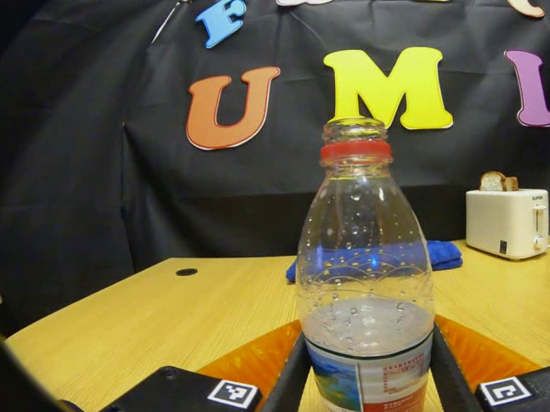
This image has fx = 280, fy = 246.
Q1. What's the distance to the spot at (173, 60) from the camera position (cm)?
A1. 82.2 centimetres or so.

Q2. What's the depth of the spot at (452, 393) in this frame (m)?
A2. 0.061 metres.

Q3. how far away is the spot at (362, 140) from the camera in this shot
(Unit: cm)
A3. It's about 10.2 centimetres away.

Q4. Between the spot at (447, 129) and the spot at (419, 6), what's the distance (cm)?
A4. approx 57.0 centimetres

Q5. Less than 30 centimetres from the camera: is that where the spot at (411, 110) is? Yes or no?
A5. no

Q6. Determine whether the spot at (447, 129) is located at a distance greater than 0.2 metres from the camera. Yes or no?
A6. yes

